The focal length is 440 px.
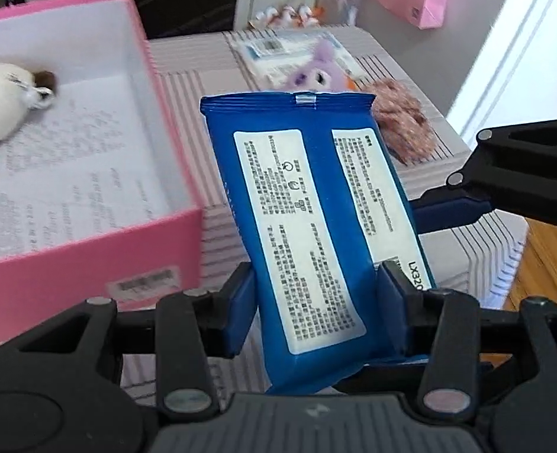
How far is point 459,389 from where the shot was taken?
0.209ft

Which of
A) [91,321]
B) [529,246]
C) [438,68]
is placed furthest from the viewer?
[529,246]

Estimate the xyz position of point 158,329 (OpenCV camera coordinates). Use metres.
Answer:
(-0.026, 0.023, 0.093)

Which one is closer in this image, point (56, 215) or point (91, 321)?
point (91, 321)

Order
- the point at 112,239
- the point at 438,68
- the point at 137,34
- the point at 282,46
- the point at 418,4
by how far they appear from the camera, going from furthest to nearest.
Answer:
the point at 438,68 → the point at 418,4 → the point at 282,46 → the point at 137,34 → the point at 112,239

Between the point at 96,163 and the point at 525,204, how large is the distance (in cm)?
35.5

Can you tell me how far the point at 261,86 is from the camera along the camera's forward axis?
47.5cm

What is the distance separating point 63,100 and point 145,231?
0.898 feet

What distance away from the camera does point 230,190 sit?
168 mm

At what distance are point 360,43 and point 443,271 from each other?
36.3cm

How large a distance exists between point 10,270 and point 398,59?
4.032 feet

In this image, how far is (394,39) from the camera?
1198 millimetres

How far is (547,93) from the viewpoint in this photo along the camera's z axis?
1108 millimetres

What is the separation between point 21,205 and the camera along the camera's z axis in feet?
1.129

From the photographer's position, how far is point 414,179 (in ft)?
1.457

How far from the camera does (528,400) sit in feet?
0.183

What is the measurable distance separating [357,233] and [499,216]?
0.330m

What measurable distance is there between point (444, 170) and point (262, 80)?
0.226 m

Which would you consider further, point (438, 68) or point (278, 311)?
point (438, 68)

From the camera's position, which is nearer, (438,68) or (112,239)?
(112,239)

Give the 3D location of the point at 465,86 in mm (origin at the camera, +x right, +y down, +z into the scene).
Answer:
(471, -347, 1005)

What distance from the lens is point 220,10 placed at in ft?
3.322

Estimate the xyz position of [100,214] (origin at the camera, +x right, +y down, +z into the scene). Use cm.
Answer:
(-15.1, -0.7, 35.4)
